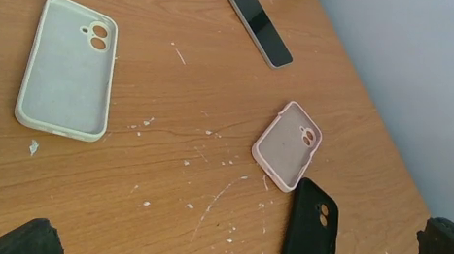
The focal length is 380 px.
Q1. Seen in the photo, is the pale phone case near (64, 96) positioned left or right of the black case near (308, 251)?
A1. left

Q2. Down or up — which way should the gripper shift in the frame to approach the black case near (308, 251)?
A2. down

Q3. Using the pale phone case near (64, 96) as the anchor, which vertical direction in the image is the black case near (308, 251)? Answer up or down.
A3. down

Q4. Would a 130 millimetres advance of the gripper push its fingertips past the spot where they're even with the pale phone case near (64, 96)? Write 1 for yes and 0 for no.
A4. 0

